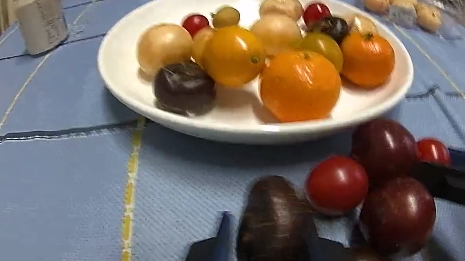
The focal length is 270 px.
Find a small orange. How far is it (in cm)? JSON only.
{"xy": [300, 87], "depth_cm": 14.3}
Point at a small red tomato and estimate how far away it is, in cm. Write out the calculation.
Pixel: (337, 183)
Edge pixels: (319, 164), (355, 207)
Size in the image = sqrt((355 - 319)^2 + (207 - 164)^2) = 56 px
Actual size ≈ 2.7 cm
Depth = focal length * actual size / size in the image = 270 * 2.7 / 56 = 13.0 cm
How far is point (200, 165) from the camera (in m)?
0.156
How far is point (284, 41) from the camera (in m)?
0.210
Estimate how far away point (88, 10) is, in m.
0.325
